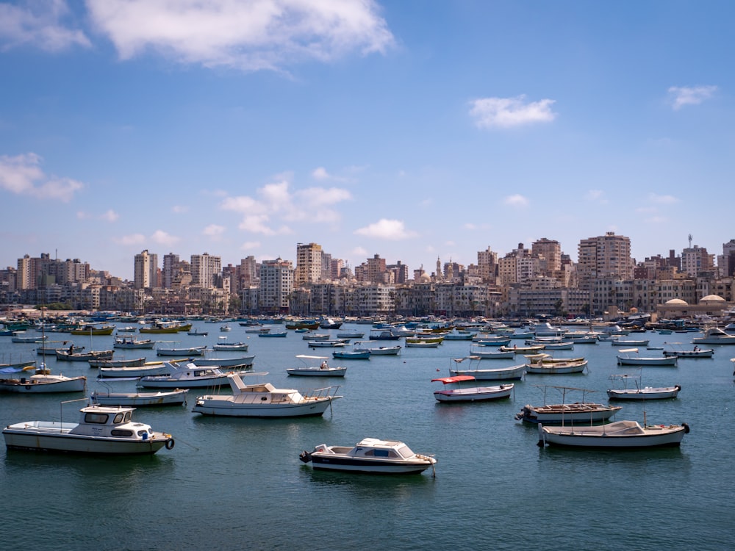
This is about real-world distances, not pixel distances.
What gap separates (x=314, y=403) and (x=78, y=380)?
24.2 m

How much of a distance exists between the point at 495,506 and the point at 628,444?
12.1 metres

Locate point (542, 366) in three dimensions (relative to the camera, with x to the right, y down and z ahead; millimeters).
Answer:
(18879, 9817, 75875)

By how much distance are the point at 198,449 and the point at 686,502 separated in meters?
24.2

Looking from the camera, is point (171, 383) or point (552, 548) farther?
point (171, 383)

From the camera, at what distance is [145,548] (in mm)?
24688

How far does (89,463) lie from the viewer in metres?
35.2

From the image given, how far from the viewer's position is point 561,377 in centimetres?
7244

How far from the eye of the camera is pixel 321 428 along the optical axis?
4362cm

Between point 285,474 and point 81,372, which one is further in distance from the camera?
point 81,372

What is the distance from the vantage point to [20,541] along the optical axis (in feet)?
83.6

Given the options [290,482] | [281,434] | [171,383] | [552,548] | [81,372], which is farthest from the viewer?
[81,372]

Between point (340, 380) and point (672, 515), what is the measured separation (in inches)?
1752

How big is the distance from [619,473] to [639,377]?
37801 mm

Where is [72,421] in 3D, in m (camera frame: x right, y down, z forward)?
(-19.34, 9.56, 45.97)

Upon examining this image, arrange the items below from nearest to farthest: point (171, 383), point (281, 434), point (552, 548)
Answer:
point (552, 548)
point (281, 434)
point (171, 383)

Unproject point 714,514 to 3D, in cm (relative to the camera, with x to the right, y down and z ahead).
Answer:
(1382, 954, 2798)

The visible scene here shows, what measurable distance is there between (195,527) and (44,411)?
95.3 ft

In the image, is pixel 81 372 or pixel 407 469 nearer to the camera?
pixel 407 469

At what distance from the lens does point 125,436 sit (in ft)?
118

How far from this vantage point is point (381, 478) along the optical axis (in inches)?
1258

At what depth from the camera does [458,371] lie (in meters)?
69.4

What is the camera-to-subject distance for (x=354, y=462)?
32.5 m
